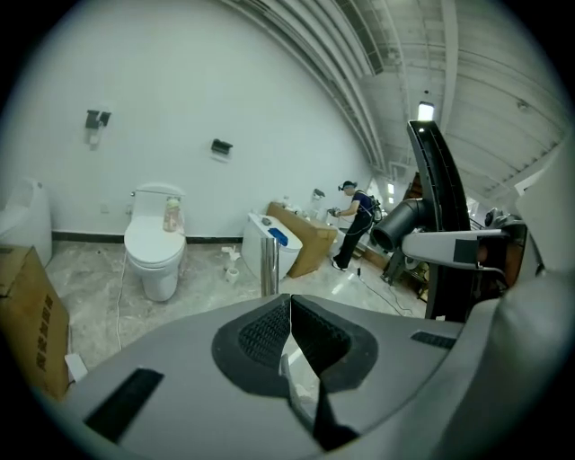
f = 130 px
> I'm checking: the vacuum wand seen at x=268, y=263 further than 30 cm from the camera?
No
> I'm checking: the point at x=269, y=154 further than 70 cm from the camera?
Yes
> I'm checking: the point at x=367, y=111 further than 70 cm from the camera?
Yes
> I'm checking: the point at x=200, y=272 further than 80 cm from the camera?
Yes
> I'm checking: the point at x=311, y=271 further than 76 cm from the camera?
Yes
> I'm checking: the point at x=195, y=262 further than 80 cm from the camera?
Yes
